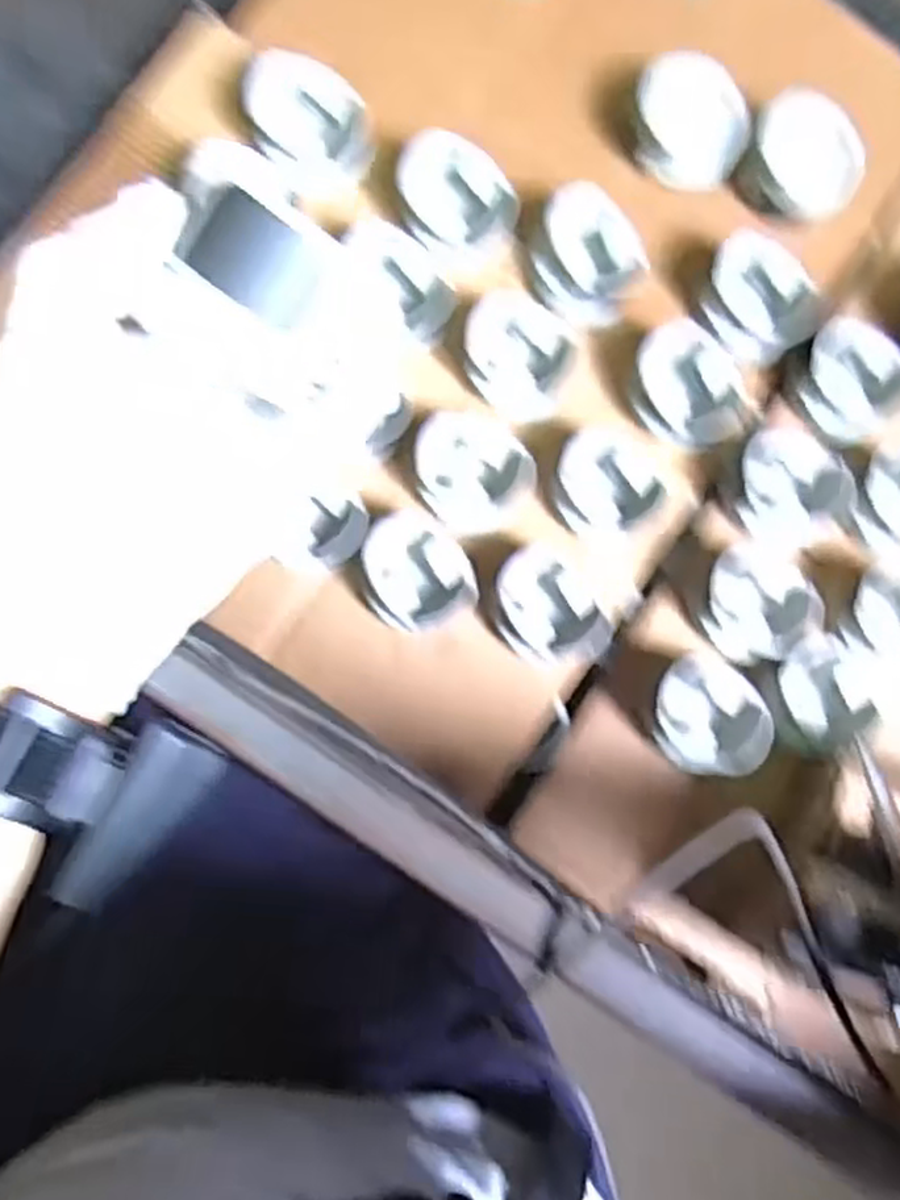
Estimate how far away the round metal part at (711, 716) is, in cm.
67.2
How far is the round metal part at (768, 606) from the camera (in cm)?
68.6
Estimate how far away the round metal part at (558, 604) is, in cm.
68.8
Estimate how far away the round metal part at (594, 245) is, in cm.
70.8
